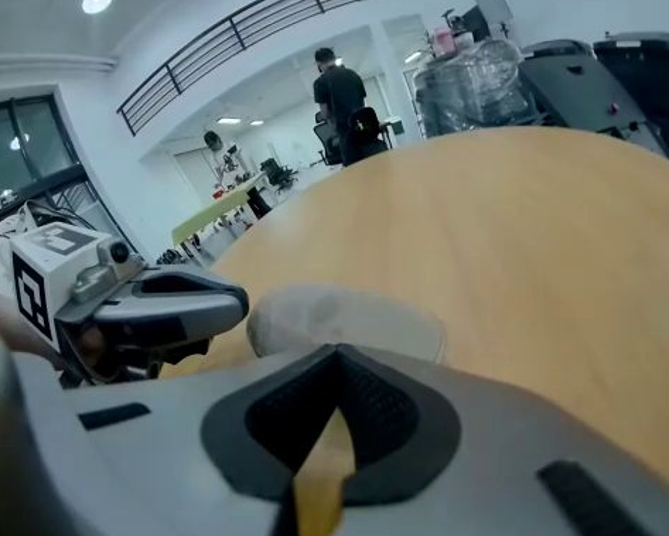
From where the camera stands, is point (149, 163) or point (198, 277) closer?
point (198, 277)
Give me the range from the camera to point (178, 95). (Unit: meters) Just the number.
2.75
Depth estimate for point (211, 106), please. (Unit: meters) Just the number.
3.15
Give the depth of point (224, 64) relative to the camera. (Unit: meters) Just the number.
2.52
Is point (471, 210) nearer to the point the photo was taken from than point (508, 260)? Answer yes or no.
no
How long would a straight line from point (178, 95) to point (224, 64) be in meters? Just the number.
1.10
